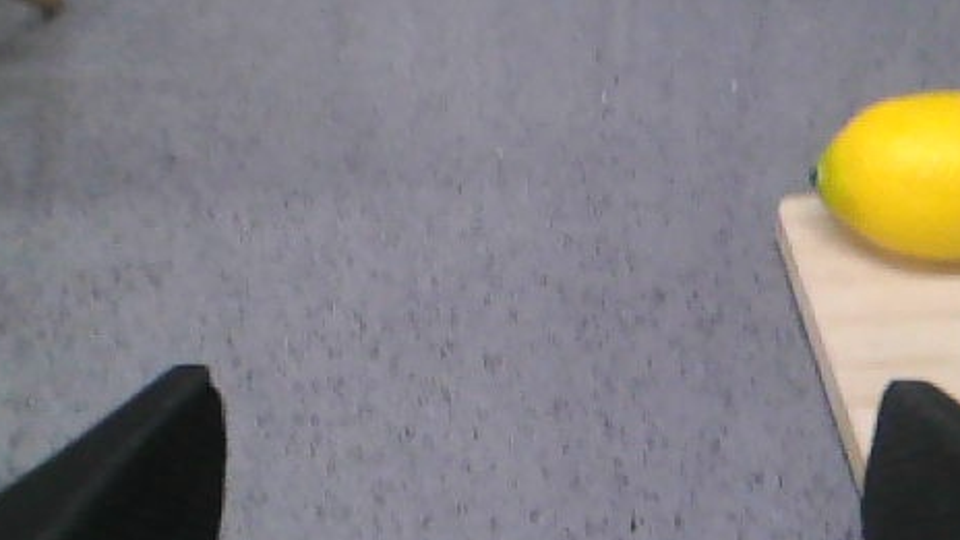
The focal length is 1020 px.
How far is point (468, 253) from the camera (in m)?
0.45
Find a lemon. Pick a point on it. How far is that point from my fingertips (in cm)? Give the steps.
Where the fingertips would meet: at (549, 442), depth ≈ 11.6 cm
Lemon: at (940, 174), depth ≈ 36.9 cm
Ahead = object depth - fingertip depth = 36.9 - 11.6 = 25.3 cm
Right of the fingertips ≈ 14.0 cm
Down from the fingertips ≈ -2.5 cm
Distance = √(ahead² + right² + down²) = √(25.3² + 14.0² + (-2.5)²) = 29.0 cm
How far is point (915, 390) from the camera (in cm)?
11.1
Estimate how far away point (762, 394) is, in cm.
37.9
